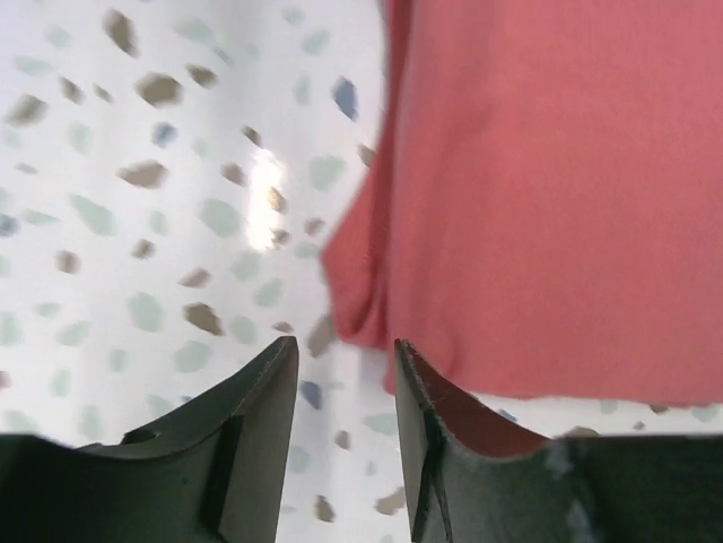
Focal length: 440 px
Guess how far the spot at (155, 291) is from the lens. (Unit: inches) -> Roughly 8.4 inches from the viewpoint.
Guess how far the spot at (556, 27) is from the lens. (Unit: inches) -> Roughly 7.8 inches from the viewpoint.
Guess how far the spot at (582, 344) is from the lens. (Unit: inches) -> Roughly 8.3 inches from the viewpoint.
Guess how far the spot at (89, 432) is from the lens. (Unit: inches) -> Roughly 8.4 inches from the viewpoint.
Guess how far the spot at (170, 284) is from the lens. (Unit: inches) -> Roughly 8.4 inches from the viewpoint.
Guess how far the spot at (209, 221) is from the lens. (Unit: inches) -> Roughly 8.4 inches from the viewpoint.
